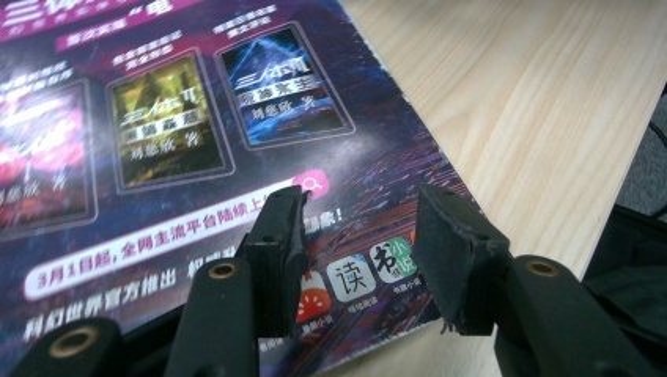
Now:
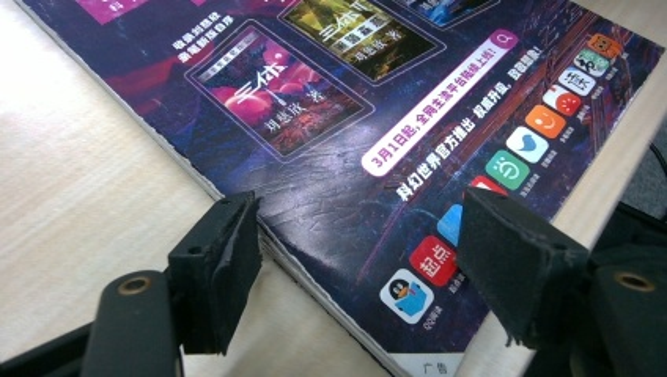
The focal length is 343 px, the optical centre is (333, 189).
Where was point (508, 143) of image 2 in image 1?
hidden
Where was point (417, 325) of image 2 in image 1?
out of view
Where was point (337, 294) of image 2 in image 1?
out of view
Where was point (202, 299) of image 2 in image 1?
on the gripper
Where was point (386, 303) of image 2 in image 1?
out of view
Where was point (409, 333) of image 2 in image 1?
out of view
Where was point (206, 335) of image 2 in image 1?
on the gripper
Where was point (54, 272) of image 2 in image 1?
out of view
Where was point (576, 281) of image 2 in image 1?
on the gripper
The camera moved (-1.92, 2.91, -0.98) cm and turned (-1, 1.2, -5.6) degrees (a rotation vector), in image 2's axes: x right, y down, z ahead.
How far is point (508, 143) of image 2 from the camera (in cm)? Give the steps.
Match in image 1: hidden, so can't triangulate
Depth by eye ≈ 12.5 cm
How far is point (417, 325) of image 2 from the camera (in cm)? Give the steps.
Match in image 1: out of view, so can't triangulate
Depth by eye ≈ 9.4 cm
